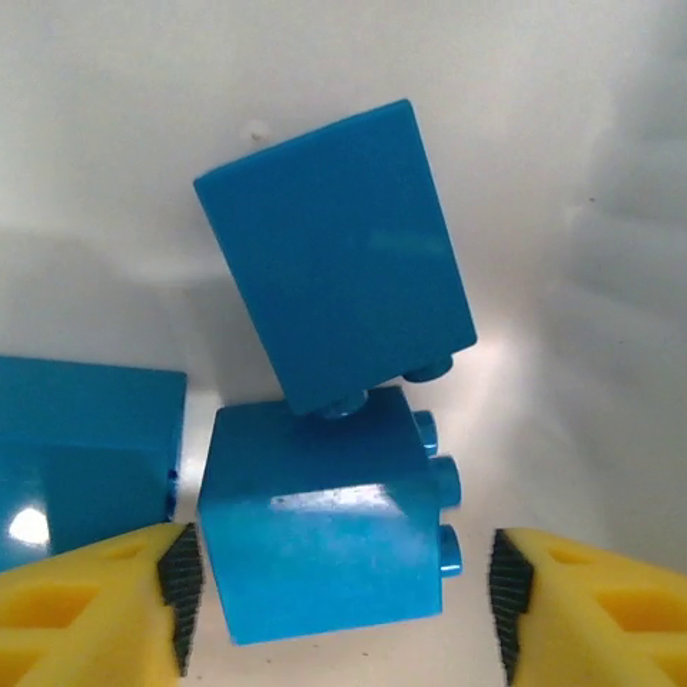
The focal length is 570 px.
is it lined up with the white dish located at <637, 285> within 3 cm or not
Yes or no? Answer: No.
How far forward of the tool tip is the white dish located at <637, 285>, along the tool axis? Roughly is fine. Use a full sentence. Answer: Ignoring sideways offset, the white dish located at <637, 285> is ahead of the fingertips along the gripper's pointing direction by 3 cm.
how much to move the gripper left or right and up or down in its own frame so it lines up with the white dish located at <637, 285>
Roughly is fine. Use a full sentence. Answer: The in-plane displacement from the gripper axis to the white dish located at <637, 285> amounts to 5 cm right and 4 cm up.
